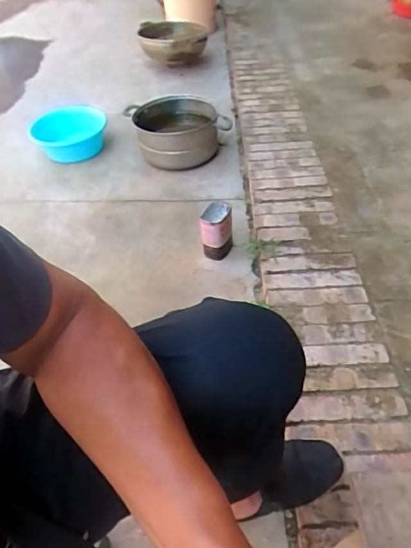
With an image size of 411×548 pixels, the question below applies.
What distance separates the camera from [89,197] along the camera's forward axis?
1422 mm

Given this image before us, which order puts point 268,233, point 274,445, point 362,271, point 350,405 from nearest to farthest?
point 274,445
point 350,405
point 362,271
point 268,233

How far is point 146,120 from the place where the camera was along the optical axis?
1614mm

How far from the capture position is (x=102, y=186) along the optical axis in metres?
1.450

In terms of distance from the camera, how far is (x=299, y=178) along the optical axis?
135.1 cm

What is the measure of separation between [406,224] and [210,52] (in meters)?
1.102

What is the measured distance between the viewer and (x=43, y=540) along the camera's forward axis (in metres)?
0.384

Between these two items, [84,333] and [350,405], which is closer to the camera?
[84,333]

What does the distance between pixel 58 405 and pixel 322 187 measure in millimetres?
1143

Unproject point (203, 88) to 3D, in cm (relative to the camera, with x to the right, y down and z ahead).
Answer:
(-0.7, -81.4, 191.8)

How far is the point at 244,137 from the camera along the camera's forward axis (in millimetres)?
1659

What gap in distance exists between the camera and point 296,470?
737 millimetres

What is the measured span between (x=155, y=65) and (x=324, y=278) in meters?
1.408

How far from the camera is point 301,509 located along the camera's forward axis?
2.281 feet

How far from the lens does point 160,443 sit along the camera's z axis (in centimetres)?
29.5

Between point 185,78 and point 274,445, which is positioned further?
point 185,78

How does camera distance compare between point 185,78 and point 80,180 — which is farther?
point 185,78

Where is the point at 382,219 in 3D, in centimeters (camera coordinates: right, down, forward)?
(48.4, -14.9, 119.9)

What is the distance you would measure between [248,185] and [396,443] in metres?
0.863

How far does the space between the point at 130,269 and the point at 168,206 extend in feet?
0.828

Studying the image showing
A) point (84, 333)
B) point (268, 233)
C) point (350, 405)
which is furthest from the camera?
point (268, 233)

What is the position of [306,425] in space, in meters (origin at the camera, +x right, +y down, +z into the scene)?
(0.186, 0.281, 0.810)

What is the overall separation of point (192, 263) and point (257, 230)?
0.664 ft
